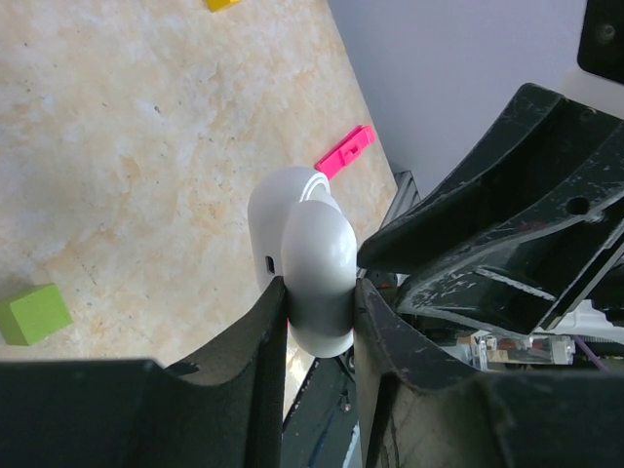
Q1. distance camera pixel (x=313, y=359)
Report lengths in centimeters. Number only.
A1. 47.2

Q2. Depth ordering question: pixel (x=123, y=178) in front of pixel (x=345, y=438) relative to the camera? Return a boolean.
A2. True

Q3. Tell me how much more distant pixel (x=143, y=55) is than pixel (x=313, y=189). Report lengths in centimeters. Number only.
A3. 19.3

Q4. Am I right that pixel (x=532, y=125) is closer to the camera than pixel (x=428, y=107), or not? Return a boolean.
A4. True

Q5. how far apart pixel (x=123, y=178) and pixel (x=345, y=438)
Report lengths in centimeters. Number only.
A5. 38.2

